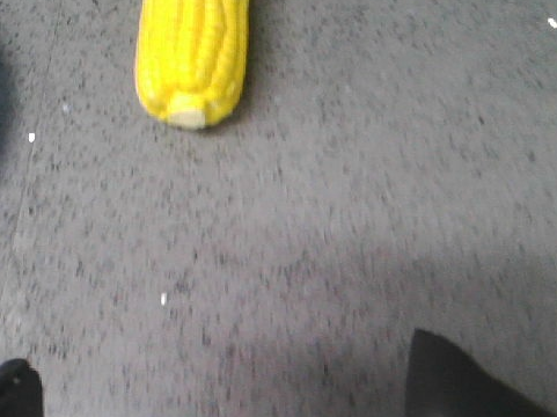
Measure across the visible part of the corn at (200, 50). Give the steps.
Real span ≈ 4.9 cm
Edges: (136, 48), (245, 53)
Span in pixels = √((245 − 136)² + (53 − 48)²) = 109 px
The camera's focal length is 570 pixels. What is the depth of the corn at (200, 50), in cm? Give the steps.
Depth = focal length × real span / span in pixels = 570 × 4.9 / 109 = 25.6 cm
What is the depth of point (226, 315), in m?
0.254
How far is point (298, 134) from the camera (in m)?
0.276
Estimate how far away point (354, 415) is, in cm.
23.8
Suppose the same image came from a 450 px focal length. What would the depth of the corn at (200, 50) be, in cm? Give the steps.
Depth = focal length × real span / span in pixels = 450 × 4.9 / 109 = 20.2 cm
